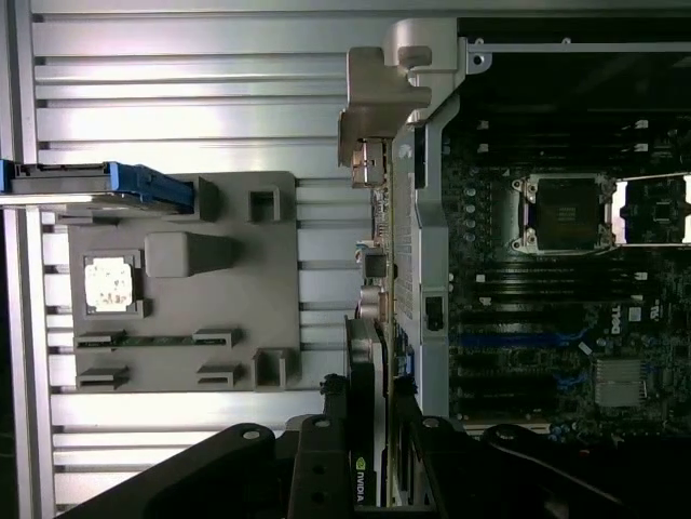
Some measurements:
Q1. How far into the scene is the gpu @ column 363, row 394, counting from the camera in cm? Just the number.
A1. 14.1

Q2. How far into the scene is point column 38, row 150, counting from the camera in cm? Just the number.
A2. 41.1

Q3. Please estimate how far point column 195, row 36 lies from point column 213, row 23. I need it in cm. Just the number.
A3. 2.1

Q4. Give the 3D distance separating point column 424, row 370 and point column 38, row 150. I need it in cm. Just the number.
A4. 42.0

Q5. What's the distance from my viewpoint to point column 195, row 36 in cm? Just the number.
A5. 40.3

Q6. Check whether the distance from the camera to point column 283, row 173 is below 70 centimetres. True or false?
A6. true

